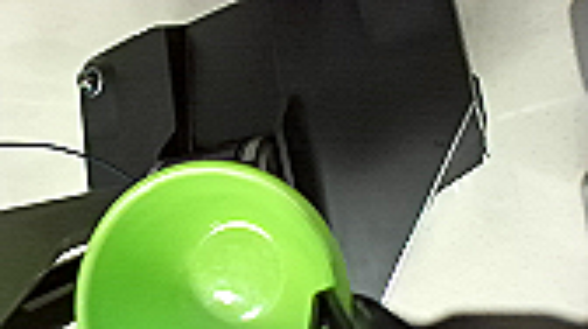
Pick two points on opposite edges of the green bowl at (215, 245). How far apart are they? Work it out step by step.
Actual span ≈ 12.5 cm
Edge pixels: (89, 245), (337, 245)
Span in the image = 337 − 89 = 248 px
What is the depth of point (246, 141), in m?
0.378
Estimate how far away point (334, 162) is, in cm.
40.0
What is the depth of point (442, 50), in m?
0.366
